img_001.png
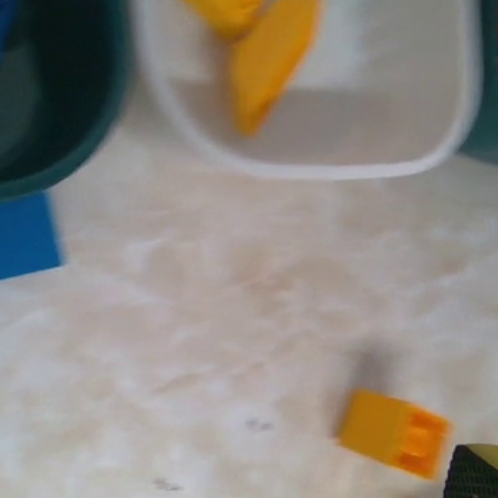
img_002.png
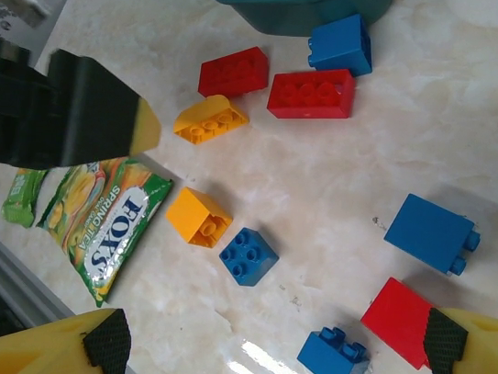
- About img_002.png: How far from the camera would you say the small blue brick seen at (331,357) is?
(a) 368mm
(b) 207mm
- b
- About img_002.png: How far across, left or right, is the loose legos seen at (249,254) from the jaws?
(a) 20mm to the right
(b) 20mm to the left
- b
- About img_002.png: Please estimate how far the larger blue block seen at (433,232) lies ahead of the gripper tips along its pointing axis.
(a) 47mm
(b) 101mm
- b
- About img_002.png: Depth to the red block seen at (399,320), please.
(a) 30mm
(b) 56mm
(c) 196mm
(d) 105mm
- c
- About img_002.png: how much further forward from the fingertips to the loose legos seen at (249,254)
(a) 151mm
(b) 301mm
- a
